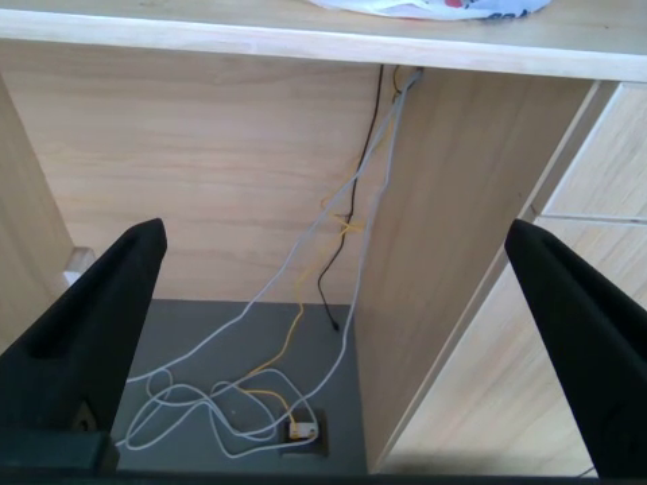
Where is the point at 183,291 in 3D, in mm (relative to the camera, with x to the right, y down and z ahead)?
(-374, 138, 1240)

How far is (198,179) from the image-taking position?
3.220ft

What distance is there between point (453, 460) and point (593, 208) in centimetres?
67.1

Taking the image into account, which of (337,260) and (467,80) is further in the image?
(337,260)

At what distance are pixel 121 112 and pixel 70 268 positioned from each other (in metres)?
0.424

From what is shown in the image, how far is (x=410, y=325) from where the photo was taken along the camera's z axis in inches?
30.45

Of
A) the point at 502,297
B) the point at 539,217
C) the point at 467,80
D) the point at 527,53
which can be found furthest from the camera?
the point at 467,80

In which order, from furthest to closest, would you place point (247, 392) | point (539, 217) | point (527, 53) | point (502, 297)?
point (247, 392)
point (502, 297)
point (539, 217)
point (527, 53)

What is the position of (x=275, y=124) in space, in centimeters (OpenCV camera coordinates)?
(-9.0, -22.5, 89.8)

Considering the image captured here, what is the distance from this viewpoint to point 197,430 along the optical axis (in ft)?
3.441

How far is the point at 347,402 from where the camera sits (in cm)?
112.5

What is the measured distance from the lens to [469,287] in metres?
0.560

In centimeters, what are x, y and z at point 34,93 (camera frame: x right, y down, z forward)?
(-52.5, -27.0, 83.5)

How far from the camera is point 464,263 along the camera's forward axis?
57.7cm

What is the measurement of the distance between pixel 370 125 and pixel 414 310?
14.52 inches

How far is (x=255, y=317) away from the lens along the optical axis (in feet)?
4.085

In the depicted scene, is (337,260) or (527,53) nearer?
(527,53)

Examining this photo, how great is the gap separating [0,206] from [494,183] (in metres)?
0.829

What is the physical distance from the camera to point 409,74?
2.619 feet

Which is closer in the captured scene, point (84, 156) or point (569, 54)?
point (569, 54)

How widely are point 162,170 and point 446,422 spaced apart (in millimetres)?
730

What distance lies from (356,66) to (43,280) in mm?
777

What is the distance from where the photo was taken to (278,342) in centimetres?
120.4
